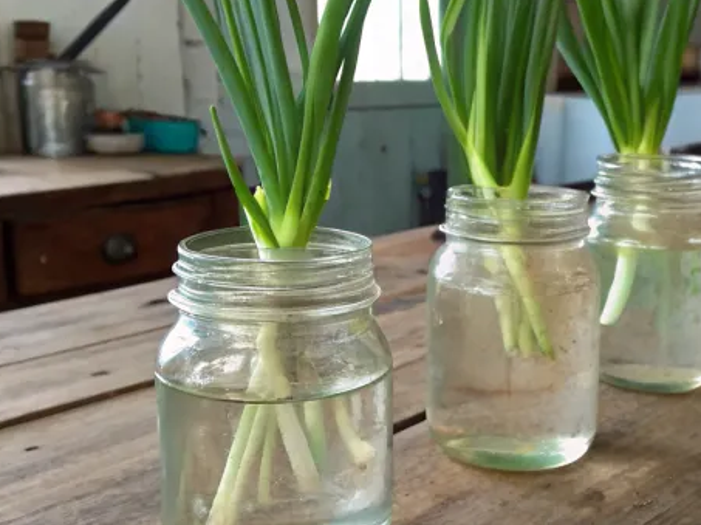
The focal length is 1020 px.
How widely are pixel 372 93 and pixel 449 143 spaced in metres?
0.48

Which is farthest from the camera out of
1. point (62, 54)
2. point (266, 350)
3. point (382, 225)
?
point (382, 225)

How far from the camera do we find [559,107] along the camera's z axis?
4015 mm

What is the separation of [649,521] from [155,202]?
5.77 feet

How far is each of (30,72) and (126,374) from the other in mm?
1818

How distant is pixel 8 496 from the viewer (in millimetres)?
665

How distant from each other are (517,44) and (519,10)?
0.07 ft

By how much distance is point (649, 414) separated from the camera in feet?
2.55

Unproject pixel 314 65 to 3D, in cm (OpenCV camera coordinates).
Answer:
(-2, -11, 56)

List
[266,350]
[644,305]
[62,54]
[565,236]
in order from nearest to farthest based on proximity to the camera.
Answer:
[266,350] → [565,236] → [644,305] → [62,54]

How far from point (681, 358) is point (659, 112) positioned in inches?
8.8

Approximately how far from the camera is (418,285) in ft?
3.99

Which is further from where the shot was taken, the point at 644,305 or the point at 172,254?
the point at 172,254

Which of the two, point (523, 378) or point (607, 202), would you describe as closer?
point (523, 378)

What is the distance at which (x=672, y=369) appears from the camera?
825mm

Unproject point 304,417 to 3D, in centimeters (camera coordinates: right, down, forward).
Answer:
(-2, 8, 53)

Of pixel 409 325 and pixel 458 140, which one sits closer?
pixel 458 140

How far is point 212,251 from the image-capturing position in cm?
58

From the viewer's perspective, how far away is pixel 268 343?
0.53m

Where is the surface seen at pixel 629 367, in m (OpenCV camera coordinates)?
(0.23, 0.09, 0.83)

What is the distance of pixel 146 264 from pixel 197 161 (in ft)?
1.05

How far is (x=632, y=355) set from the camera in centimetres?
84

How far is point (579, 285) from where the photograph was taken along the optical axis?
67cm
